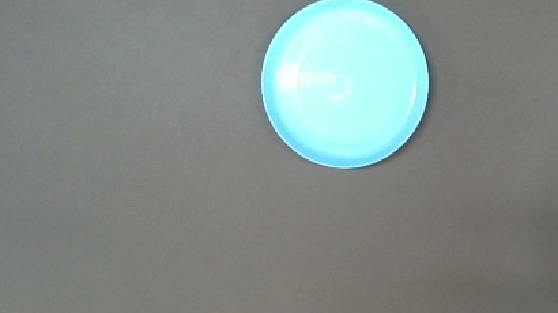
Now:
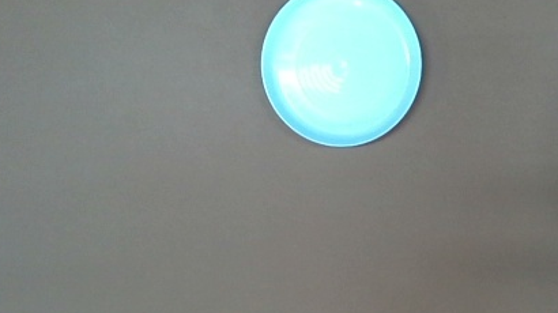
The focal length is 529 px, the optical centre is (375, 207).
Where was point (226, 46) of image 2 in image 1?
[229, 45]
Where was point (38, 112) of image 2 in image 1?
[22, 81]
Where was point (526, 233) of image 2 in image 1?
[507, 283]
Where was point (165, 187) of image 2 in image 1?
[143, 179]
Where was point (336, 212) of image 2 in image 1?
[317, 233]
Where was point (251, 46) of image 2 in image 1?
[254, 49]
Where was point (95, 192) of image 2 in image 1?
[69, 173]
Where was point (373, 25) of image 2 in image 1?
[384, 48]
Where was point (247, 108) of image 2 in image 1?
[240, 111]
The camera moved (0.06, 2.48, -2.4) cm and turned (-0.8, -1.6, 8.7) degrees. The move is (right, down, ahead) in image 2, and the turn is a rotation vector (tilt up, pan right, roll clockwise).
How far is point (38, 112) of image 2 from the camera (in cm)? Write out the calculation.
Match in image 1: (22, 81)
Lens distortion: small
With the camera's turn undone = (22, 81) rotated by (0.8, 1.6, -8.7) degrees = (27, 129)
Shift in y = 129 − 112 = 17 px
Pixels from centre = 129 − 207 = -78 px
Depth = (focal length × move down − pixels from centre × move ahead) / shift = (529 × 2.48 − (-78) × (-2.4)) / 17 = (1311.92 − 187.2) / 17 = 1124.72 / 17 = 66.2 cm
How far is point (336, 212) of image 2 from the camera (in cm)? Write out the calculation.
Match in image 1: (317, 233)
Lens distortion: small
With the camera's turn undone = (317, 233) rotated by (0.8, 1.6, -8.7) degrees = (336, 233)
Shift in y = 233 − 212 = 21 px
Pixels from centre = 233 − 207 = 26 px
Depth = (focal length × move down − pixels from centre × move ahead) / shift = (529 × 2.48 − 26 × (-2.4)) / 21 = (1311.92 − (-62.4)) / 21 = 1374.32 / 21 = 65.4 cm
